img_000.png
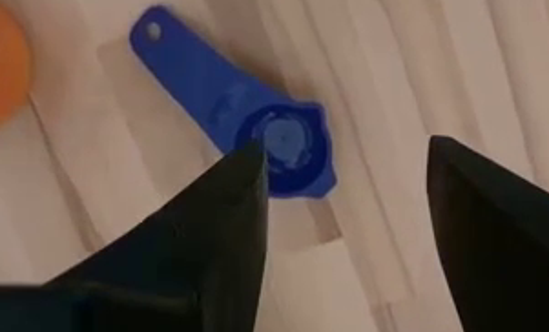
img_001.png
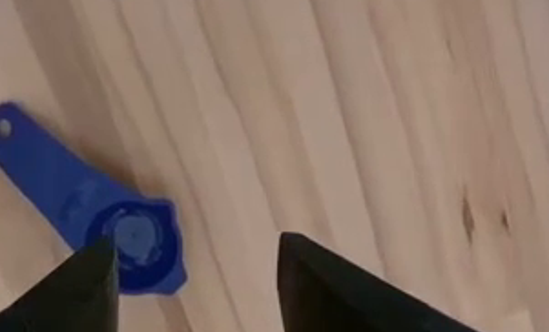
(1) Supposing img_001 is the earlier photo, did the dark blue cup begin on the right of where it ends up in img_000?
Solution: No.
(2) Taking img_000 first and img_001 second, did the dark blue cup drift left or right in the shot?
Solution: Left.
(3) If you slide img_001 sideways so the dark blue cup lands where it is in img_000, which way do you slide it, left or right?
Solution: Right.
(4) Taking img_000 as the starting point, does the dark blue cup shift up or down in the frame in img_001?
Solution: Down.
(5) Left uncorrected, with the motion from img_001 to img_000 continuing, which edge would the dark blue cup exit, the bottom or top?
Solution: Top.
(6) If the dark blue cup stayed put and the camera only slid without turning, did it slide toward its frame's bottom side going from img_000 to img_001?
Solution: No.
